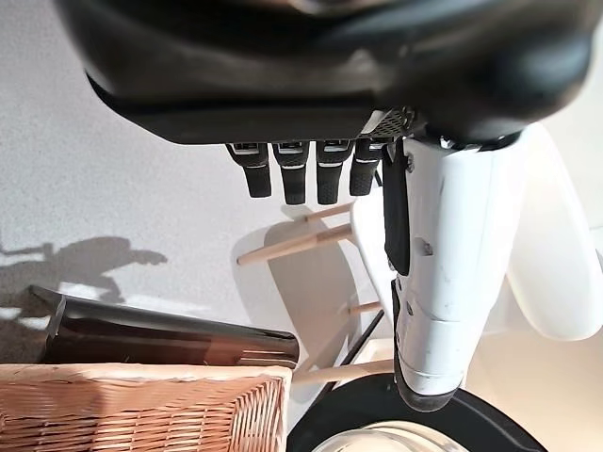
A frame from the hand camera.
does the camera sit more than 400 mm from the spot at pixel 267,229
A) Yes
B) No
A)

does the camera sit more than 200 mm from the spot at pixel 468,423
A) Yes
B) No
A)

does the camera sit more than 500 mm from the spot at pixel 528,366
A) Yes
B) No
A)

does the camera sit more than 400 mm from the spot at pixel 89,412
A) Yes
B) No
B)

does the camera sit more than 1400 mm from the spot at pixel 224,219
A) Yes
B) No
B)

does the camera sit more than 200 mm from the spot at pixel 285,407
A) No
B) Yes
B)

